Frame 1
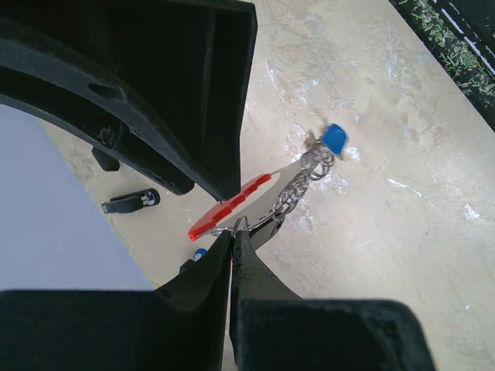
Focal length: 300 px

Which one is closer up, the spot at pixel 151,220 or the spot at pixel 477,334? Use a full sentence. Measured from the camera, the closer of the spot at pixel 151,220 and the spot at pixel 477,334 is the spot at pixel 477,334.
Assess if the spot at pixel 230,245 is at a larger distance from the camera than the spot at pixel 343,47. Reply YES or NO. NO
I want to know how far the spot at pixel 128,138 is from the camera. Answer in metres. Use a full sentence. From the look of it, the spot at pixel 128,138 is 0.124 m from the camera.
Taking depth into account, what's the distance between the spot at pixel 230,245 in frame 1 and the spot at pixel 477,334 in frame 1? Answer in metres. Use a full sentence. The segment joining the spot at pixel 230,245 in frame 1 and the spot at pixel 477,334 in frame 1 has a length of 0.466 m.
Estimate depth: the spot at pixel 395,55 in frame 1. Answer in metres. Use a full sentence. The camera is separated from the spot at pixel 395,55 in frame 1 by 0.365 m.
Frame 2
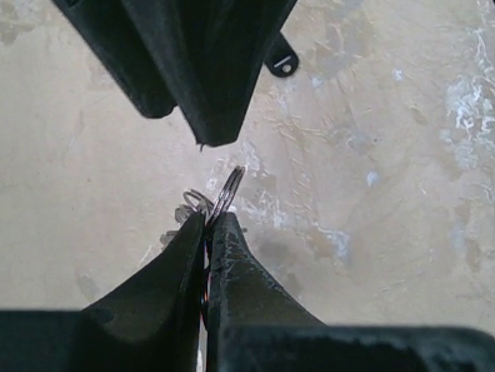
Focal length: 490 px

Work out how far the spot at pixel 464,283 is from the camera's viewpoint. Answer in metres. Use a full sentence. The distance between the lens and the spot at pixel 464,283 is 0.292 m.
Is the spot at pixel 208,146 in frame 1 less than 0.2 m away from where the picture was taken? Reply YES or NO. YES
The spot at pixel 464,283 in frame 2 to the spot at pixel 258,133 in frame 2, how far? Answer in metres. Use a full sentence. The real-world distance between the spot at pixel 464,283 in frame 2 and the spot at pixel 258,133 in frame 2 is approximately 0.161 m.
